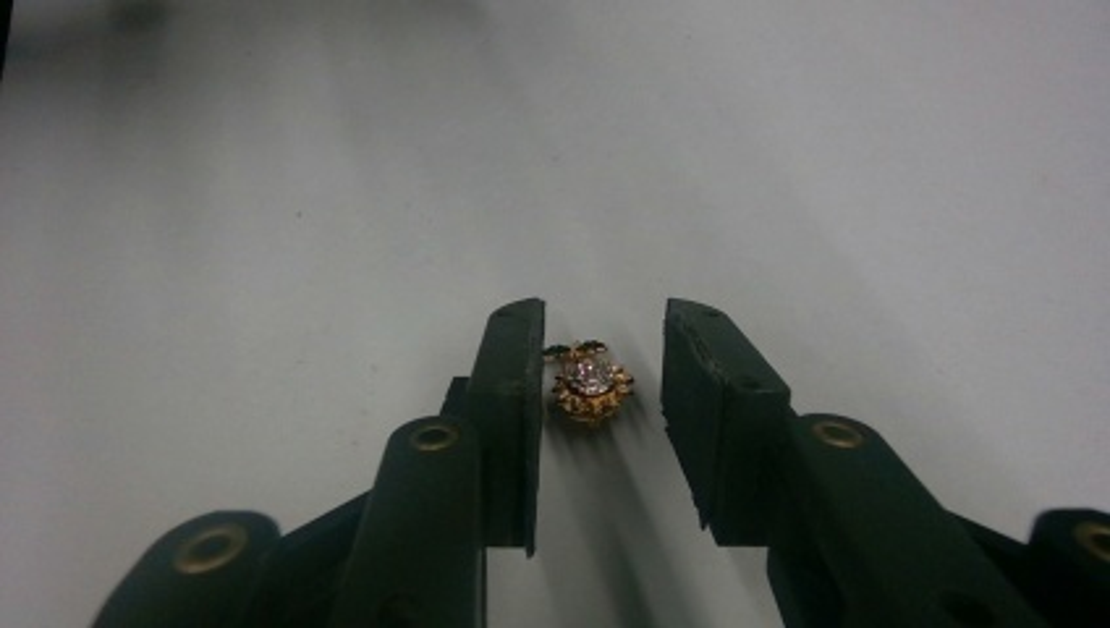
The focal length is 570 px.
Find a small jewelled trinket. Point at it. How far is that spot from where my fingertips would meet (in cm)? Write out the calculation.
Where the fingertips would meet: pixel (599, 346), depth ≈ 11.2 cm
Small jewelled trinket: pixel (590, 388), depth ≈ 9.9 cm
Forward = object depth - fingertip depth = 9.9 - 11.2 = -1.3 cm
Right of the fingertips ≈ -0.3 cm
Down from the fingertips ≈ 0.7 cm
Distance = √(forward² + right² + down²) = √((-1.3)² + (-0.3)² + 0.7²) = 1.5 cm
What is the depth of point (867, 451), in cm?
6.0
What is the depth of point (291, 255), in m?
0.133
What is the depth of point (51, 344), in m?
0.122
